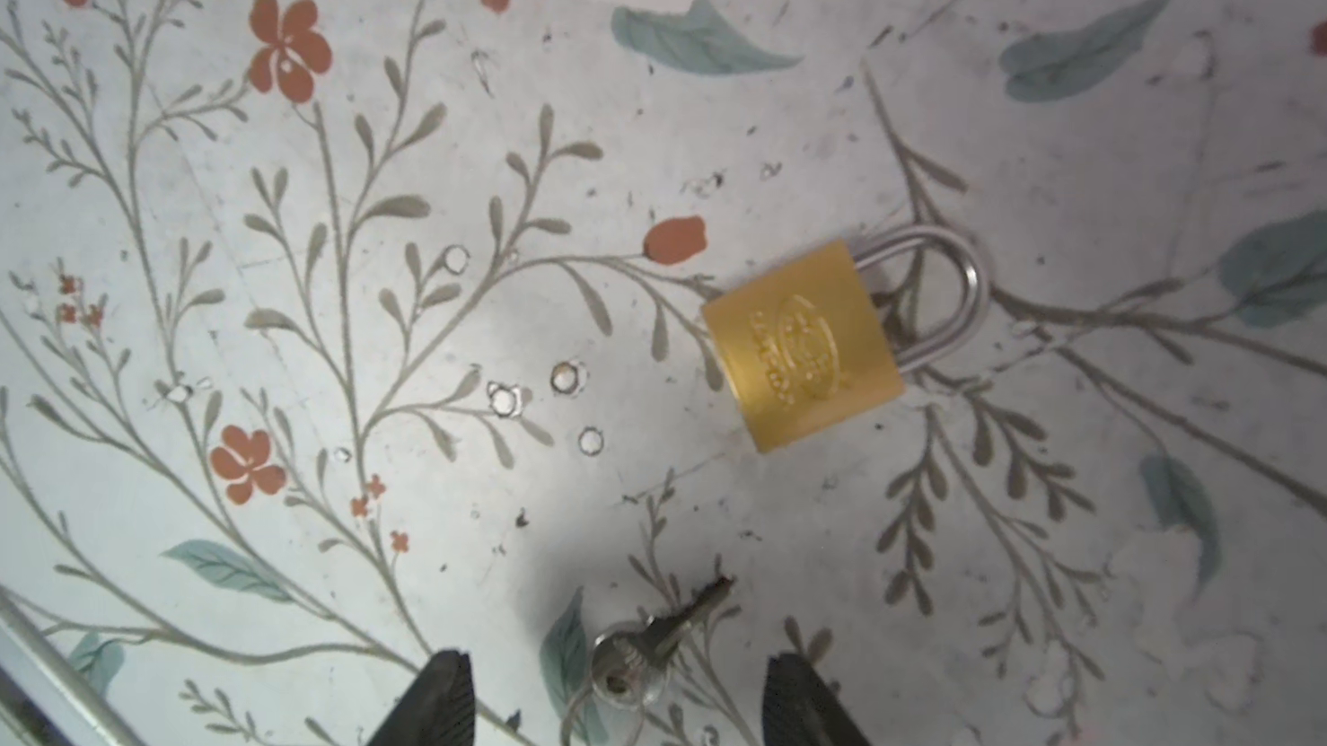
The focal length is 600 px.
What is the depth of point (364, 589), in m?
0.121
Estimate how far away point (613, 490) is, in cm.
11.1
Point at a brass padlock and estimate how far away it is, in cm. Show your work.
Pixel: (813, 368)
Edges: (728, 379), (983, 268)
Apparent size = √((983 − 728)² + (379 − 268)²) = 278 px
Actual size ≈ 4.5 cm
Distance = focal length × actual size ÷ apparent size = 600 × 4.5 ÷ 278 = 9.7 cm
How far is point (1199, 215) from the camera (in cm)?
9.2
